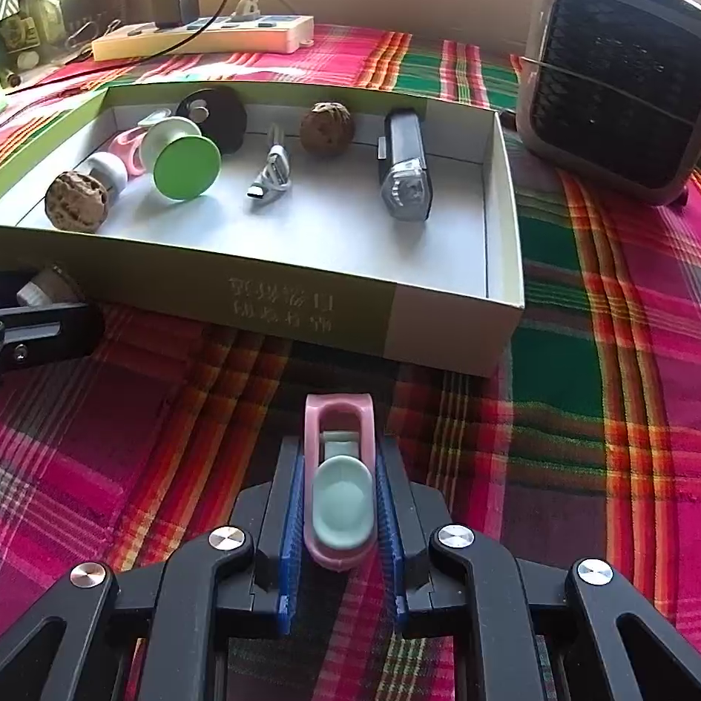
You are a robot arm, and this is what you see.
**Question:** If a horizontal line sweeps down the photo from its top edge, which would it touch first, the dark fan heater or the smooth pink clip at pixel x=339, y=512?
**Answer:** the dark fan heater

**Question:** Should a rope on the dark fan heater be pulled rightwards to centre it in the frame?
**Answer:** no

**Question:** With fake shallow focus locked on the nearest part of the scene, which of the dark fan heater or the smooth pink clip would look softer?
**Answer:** the dark fan heater

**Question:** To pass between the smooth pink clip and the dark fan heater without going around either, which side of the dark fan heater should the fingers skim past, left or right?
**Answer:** left

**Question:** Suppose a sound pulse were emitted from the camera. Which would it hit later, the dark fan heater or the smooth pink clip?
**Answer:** the dark fan heater

